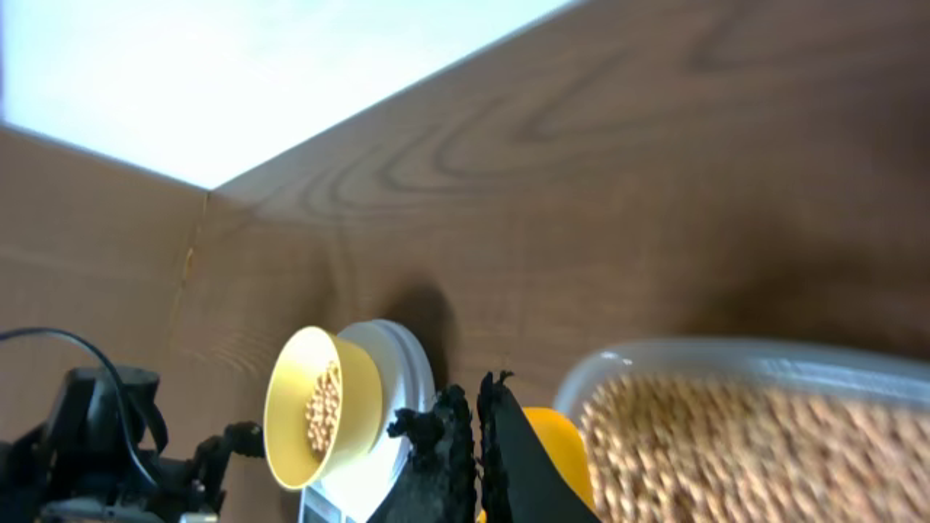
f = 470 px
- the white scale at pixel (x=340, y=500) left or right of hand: left
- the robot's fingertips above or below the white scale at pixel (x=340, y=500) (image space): above
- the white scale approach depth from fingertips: 0.203 meters
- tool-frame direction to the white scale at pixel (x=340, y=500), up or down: down
